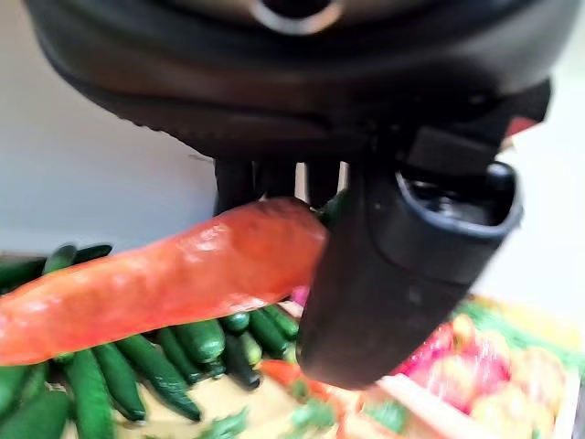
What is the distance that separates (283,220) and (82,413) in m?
0.26

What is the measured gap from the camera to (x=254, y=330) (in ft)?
1.34

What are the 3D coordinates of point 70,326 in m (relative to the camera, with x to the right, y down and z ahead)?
(-0.076, 0.031, 0.088)

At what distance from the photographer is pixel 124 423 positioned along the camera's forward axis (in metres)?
0.24

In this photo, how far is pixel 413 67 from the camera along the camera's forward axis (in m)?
0.04

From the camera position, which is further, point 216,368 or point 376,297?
point 216,368

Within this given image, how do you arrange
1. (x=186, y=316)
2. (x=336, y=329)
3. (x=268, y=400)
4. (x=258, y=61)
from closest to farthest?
1. (x=258, y=61)
2. (x=336, y=329)
3. (x=186, y=316)
4. (x=268, y=400)

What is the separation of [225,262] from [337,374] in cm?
5.2

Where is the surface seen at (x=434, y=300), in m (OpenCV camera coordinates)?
(0.028, 0.015, 0.060)

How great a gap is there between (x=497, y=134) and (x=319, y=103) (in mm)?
34

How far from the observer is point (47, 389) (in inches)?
9.25

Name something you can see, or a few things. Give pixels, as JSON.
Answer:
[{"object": "carrot", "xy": [155, 284]}]

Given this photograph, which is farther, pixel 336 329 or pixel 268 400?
pixel 268 400

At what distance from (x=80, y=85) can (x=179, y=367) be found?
1.110 feet

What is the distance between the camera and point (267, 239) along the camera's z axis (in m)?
0.09

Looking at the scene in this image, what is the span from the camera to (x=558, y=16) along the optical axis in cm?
4.0

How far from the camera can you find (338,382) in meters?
0.09

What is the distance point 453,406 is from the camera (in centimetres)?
31.1
